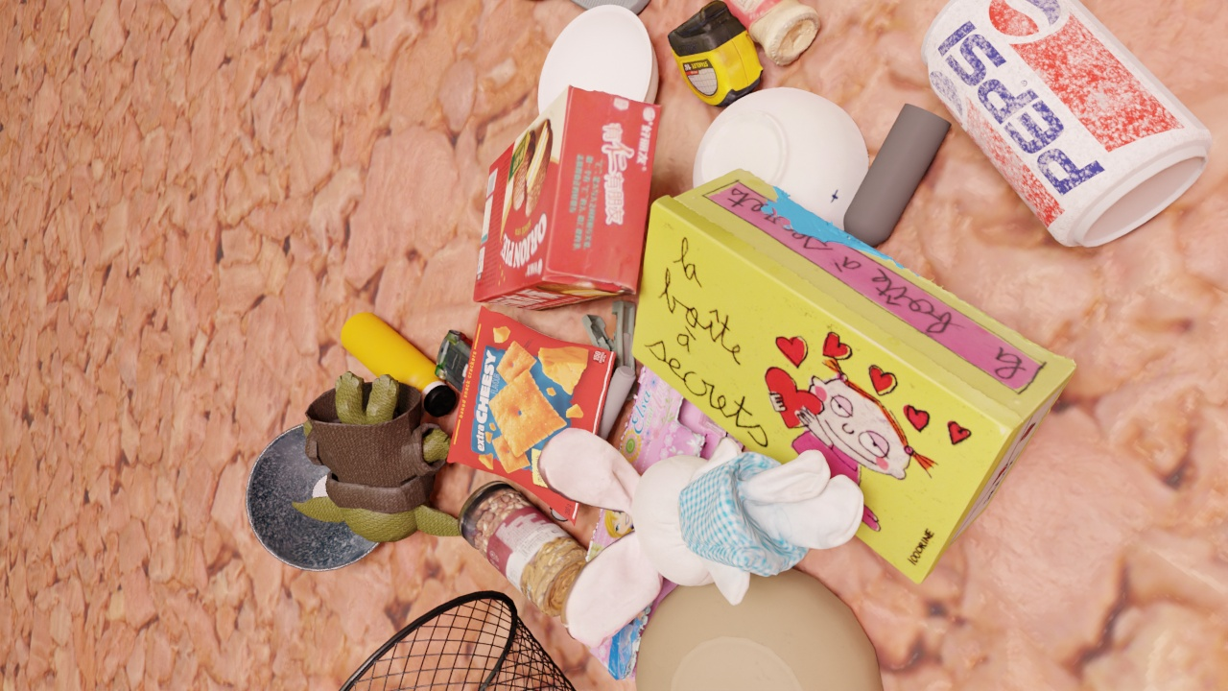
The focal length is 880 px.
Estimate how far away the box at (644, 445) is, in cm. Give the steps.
Opposite edges: (686, 399), (602, 664)
Physical span ≈ 19.1 cm
Span in the image = √((686 - 602)² + (664 - 399)²) = 278 px
Distance = focal length · physical span / span in the image = 880 · 19.1 / 278 = 60.5 cm
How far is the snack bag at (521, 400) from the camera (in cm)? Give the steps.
Opposite edges: (602, 349), (559, 520)
Physical span ≈ 13.4 cm
Span in the image = √((602 - 559)² + (520 - 349)²) = 176 px
Distance = focal length · physical span / span in the image = 880 · 13.4 / 176 = 67.0 cm
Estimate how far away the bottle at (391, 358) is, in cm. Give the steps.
Opposite edges: (347, 320), (454, 410)
Physical span ≈ 12.7 cm
Span in the image = √((454 - 347)² + (410 - 320)²) = 140 px
Distance = focal length · physical span / span in the image = 880 · 12.7 / 140 = 79.8 cm
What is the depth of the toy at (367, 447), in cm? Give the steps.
Opposite edges: (380, 376), (380, 543)
Physical span ≈ 14.2 cm
Span in the image = 543 - 376 = 167 px
Distance = focal length · physical span / span in the image = 880 · 14.2 / 167 = 74.8 cm
